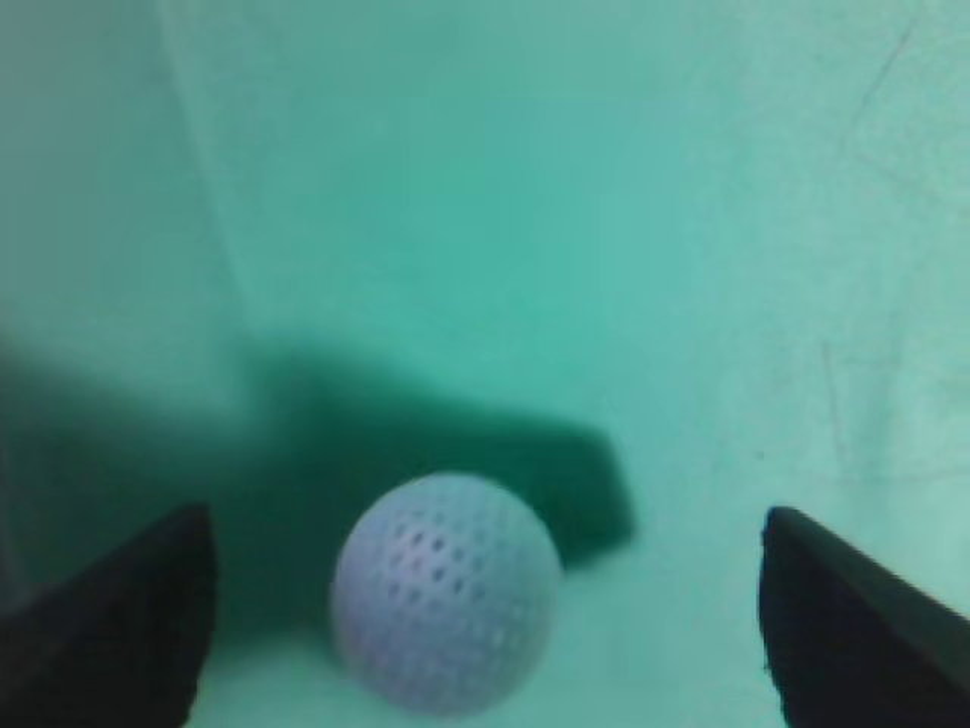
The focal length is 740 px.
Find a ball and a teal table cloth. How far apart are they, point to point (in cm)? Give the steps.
Ball: pixel (447, 593), depth ≈ 11.6 cm
Teal table cloth: pixel (607, 228), depth ≈ 15.4 cm
Difference in the image plane ≈ 7.0 cm
Depth difference = 15.4 - 11.6 = 3.8 cm
Straight-line distance = sqrt(difference in the image plane^2 + depth difference^2) = sqrt(7.0^2 + 3.8^2) = 8.0 cm
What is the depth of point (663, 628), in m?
0.151
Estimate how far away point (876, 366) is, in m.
0.151
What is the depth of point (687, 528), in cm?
15.1
